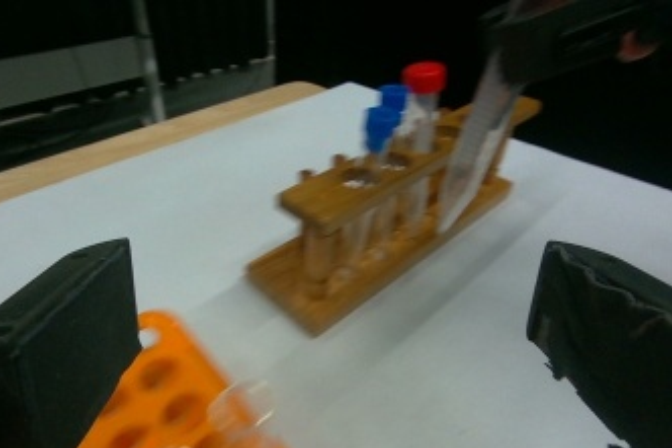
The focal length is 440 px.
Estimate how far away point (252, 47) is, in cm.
253.4
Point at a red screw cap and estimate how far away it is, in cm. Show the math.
Position in the image: (424, 76)
Endpoints: (403, 77), (446, 77)
Span in pixels = 446 - 403 = 43 px
Physical span: about 2.3 cm
Distance from the camera = focal length * physical span / span in pixels = 440 * 2.3 / 43 = 23.5 cm
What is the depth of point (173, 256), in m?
0.321
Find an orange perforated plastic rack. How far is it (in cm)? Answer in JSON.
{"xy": [152, 418], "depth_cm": 17.1}
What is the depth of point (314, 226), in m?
0.218
